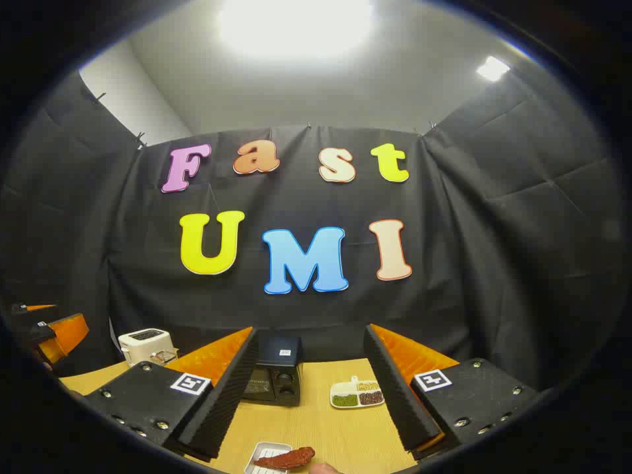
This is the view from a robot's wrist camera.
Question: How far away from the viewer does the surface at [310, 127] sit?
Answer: Roughly 108.5 centimetres from the viewpoint.

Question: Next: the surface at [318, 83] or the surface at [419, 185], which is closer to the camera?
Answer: The surface at [419, 185].

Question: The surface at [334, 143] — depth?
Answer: It's 105.7 centimetres away.

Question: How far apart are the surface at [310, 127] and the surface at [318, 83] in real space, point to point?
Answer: About 135.0 centimetres.

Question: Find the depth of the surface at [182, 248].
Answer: Roughly 82.5 centimetres from the viewpoint.

